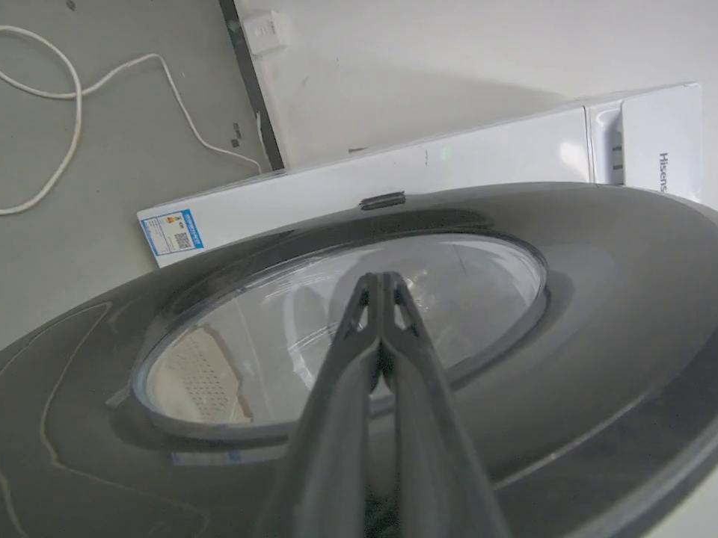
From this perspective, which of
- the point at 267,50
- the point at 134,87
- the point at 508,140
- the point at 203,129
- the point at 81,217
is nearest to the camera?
the point at 508,140

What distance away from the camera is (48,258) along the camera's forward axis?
54.0cm

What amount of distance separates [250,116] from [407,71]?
0.445 meters

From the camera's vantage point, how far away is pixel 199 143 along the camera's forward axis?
2.736 ft

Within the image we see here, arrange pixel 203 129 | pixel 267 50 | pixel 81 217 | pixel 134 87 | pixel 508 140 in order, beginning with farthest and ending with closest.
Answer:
pixel 267 50, pixel 203 129, pixel 134 87, pixel 81 217, pixel 508 140

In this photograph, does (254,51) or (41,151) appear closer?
(41,151)

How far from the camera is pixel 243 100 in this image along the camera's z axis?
1.000 meters

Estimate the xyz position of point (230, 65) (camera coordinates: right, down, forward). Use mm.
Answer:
(-338, -539, 966)

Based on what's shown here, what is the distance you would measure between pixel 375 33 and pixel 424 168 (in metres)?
0.655

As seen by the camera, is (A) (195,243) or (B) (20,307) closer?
(B) (20,307)

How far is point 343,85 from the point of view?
1004 mm

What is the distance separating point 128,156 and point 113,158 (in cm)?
3.2

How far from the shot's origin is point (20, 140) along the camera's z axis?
1.710ft

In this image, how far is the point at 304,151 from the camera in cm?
108.9

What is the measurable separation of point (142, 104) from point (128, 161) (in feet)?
0.423

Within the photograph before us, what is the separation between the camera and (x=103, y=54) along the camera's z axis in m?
0.648

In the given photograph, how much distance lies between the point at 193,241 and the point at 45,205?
204 millimetres

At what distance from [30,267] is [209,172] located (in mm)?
414

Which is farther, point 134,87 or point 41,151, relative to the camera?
point 134,87

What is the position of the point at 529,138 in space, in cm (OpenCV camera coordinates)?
(23.0, -17.6, 47.0)

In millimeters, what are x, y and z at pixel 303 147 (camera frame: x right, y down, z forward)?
(-164, -361, 1089)

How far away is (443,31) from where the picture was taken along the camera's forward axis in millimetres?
887

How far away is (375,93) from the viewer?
3.219 ft
